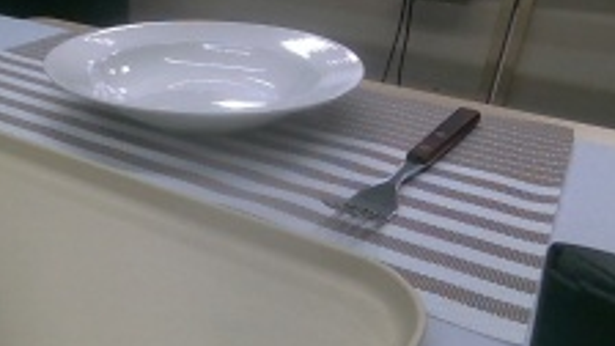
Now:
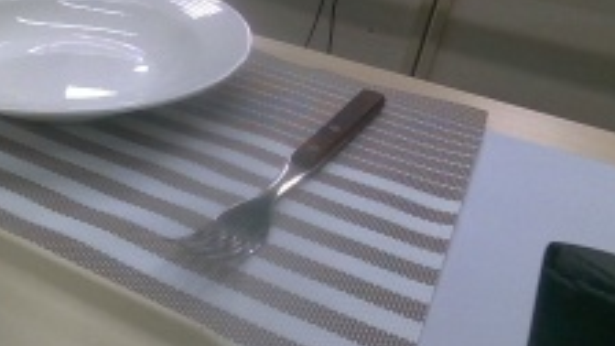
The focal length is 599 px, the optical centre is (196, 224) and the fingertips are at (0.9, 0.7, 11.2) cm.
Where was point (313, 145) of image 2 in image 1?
[425, 145]
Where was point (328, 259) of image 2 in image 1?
[451, 226]
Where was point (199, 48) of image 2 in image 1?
[317, 76]
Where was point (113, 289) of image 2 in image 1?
[287, 235]
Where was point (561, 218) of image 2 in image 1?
out of view
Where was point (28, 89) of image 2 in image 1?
[180, 108]
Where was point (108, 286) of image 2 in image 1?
[282, 233]
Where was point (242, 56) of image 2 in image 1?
[356, 79]
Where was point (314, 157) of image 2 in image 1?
[426, 155]
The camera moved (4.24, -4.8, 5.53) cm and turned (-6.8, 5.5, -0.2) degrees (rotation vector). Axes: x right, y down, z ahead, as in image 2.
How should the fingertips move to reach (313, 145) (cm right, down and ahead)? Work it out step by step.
In image 1: (425, 145)
Lens distortion: small
With the camera's turn undone = (425, 145) rotated by (6.8, -5.5, 0.2) degrees = (366, 76)
Disparity in y = 76 - 145 = -69 px
Pixels from centre = 76 - 224 = -148 px
Depth = (focal length * move down - pixels from centre * move ahead) / disparity = (599 * (-4.8) - (-148) * 5.53) / (-69) = (-2875.2 - (-818.44)) / (-69) = -2056.76 / (-69) = 29.8 cm
Right of the camera = (x - centre x) * depth / focal length = (313 - 196) * 29.8 / 599 = 5.8 cm
Down from the camera = (y - centre y) * depth / focal length = (145 - 224) * 29.8 / 599 = -3.9 cm
Offset = (right, down, depth) - fingertips = (5.8, -3.9, 29.8) - (0.9, 0.7, 11.2) = (4.9, -4.6, 18.6) cm
Would the fingertips close on that exact spot? no
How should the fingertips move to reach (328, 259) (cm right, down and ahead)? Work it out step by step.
In image 1: (451, 226)
Lens distortion: small
With the camera's turn undone = (451, 226) rotated by (6.8, -5.5, 0.2) degrees = (387, 157)
Disparity in y = 157 - 259 = -102 px
Pixels from centre = 157 - 224 = -67 px
Depth = (focal length * move down - pixels from centre * move ahead) / disparity = (599 * (-4.8) - (-67) * 5.53) / (-102) = (-2875.2 - (-370.51)) / (-102) = -2504.69 / (-102) = 24.6 cm
Right of the camera = (x - centre x) * depth / focal length = (328 - 196) * 24.6 / 599 = 5.4 cm
Down from the camera = (y - centre y) * depth / focal length = (259 - 224) * 24.6 / 599 = 1.4 cm
Offset = (right, down, depth) - fingertips = (5.4, 1.4, 24.6) - (0.9, 0.7, 11.2) = (4.5, 0.7, 13.4) cm
Would the fingertips close on that exact spot? no
